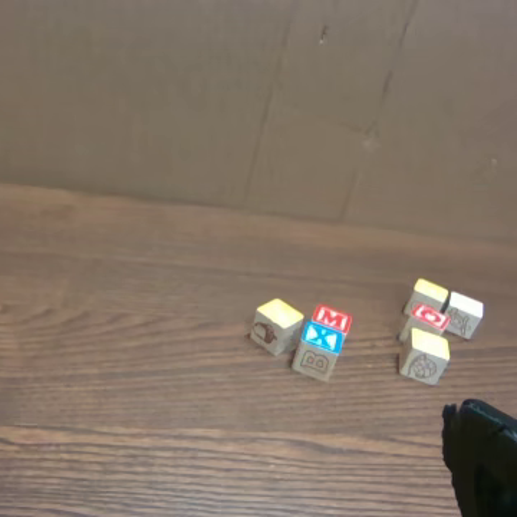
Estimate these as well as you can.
Query: Looking at this frame, should the TCP go left to align with the pale block at (x=279, y=318)?
Result: no
Query: Camera distance of the pale block at (x=279, y=318)? Reply in plain English.
Result: Close to 374 mm.
